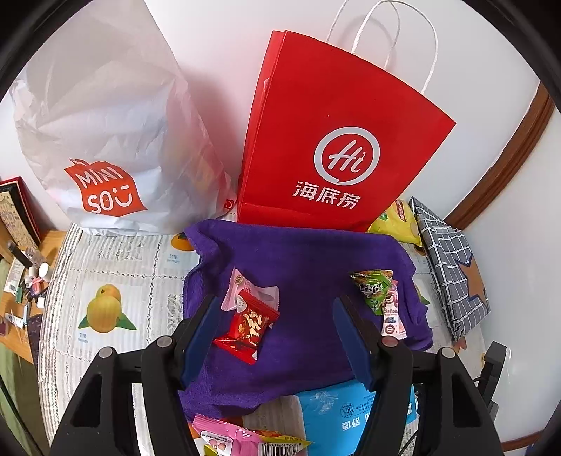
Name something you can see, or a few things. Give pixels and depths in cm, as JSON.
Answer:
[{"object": "white plastic bag", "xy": [105, 140], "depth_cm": 12.0}, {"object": "pink stick packet", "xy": [391, 316], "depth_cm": 27.3}, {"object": "purple towel", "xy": [298, 267], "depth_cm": 30.8}, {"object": "pale pink packet", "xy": [258, 289], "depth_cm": 26.0}, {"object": "red paper bag", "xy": [316, 140], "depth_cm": 21.4}, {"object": "green packet", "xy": [373, 288], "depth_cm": 27.8}]

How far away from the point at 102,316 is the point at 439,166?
2.277 ft

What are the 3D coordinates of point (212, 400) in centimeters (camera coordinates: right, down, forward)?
(-6.0, 14.5, 15.5)

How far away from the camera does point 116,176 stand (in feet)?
0.554

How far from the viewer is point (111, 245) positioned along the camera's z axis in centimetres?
24.5

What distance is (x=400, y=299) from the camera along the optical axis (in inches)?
12.36

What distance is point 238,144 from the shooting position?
0.316 meters

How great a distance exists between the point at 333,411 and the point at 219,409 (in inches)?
4.39

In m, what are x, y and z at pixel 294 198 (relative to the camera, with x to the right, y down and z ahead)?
(0.024, -0.061, 0.287)

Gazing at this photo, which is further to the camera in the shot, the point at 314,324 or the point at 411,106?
the point at 314,324

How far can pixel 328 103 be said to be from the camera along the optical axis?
17.6cm

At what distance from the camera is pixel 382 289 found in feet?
0.917

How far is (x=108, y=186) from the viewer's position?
0.178 m

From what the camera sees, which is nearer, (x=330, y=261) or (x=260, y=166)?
(x=260, y=166)

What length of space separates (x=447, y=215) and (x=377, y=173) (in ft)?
1.781

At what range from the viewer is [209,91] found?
23.3cm

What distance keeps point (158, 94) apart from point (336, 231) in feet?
0.965

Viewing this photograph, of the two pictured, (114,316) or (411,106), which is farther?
(114,316)
